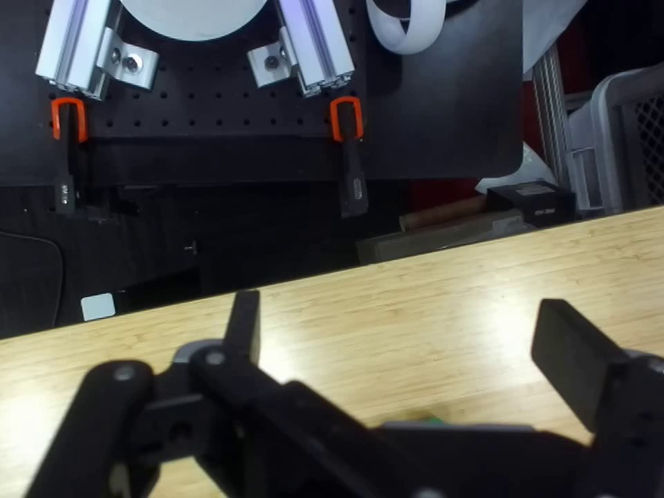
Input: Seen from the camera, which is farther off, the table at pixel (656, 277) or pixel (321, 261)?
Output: pixel (321, 261)
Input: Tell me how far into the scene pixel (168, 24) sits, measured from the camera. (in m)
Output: 0.525
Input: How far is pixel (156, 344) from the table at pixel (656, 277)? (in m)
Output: 0.530
